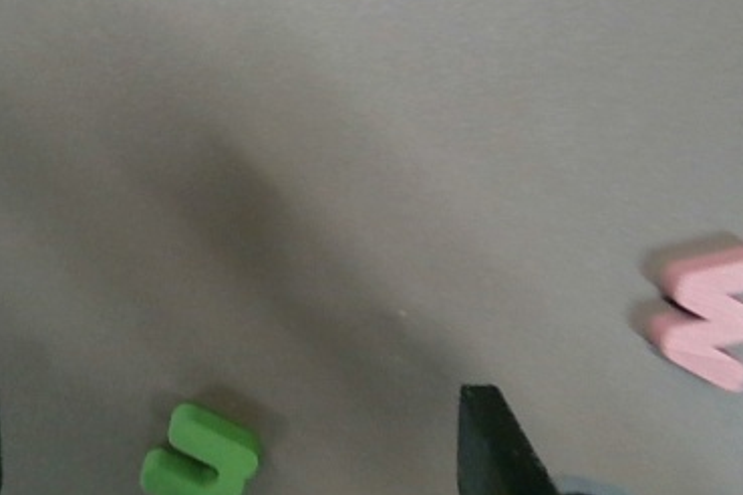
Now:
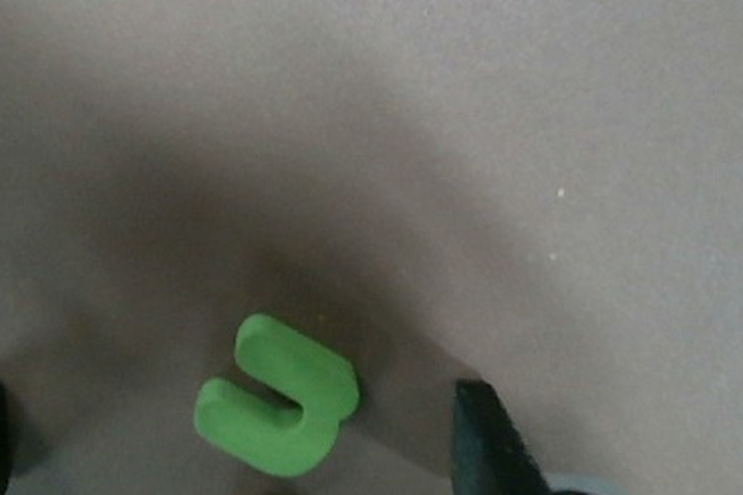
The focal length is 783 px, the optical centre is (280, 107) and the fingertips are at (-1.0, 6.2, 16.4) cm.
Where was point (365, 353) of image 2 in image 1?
[264, 430]
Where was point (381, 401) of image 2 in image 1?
[278, 463]
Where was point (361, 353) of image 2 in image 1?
[261, 430]
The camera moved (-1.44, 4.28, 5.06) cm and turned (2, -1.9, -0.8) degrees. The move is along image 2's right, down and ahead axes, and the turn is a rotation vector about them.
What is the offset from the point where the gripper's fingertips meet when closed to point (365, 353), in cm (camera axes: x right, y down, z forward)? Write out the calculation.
Match in image 1: (264, 430)
Lens distortion: small
Corrected for the turn = (264, 430) rotated by (-2, 1.9, 0.8) degrees = (285, 462)
Parallax in y = 462 − 353 = 109 px
Pixels from centre = 462 − 107 = 355 px
Depth = (focal length × move down − pixels from centre × move ahead) ÷ parallax = (783 × 4.28 − 355 × 5.06) ÷ 109 = (3351.24 − 1796.3) ÷ 109 = 1554.94 ÷ 109 = 14.3 cm
Right of the camera = (x − centre x) × depth ÷ focal length = (365 − 280) × 14.3 ÷ 783 = 1.6 cm
Down from the camera = (y − centre y) × depth ÷ focal length = (353 − 107) × 14.3 ÷ 783 = 4.5 cm
From the fingertips = (right, down, depth) − fingertips = (1.6, 4.5, 14.3) − (-1.0, 6.2, 16.4) = (2.6, -1.7, -2.1) cm
Between the fingers? no
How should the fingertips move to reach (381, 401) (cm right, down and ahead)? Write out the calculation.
Match in image 1: (278, 463)
Lens distortion: small
Corrected for the turn = (278, 463) rotated by (-2, 1.9, 0.8) degrees = (299, 497)
Parallax in y = 497 − 401 = 96 px
Pixels from centre = 497 − 107 = 390 px
Depth = (focal length × move down − pixels from centre × move ahead) ÷ parallax = (783 × 4.28 − 390 × 5.06) ÷ 96 = (3351.24 − 1973.4) ÷ 96 = 1377.84 ÷ 96 = 14.4 cm
Right of the camera = (x − centre x) × depth ÷ focal length = (381 − 280) × 14.4 ÷ 783 = 1.9 cm
Down from the camera = (y − centre y) × depth ÷ focal length = (401 − 107) × 14.4 ÷ 783 = 5.4 cm
From the fingertips = (right, down, depth) − fingertips = (1.9, 5.4, 14.4) − (-1.0, 6.2, 16.4) = (2.9, -0.8, -2.0) cm
Between the fingers? maybe
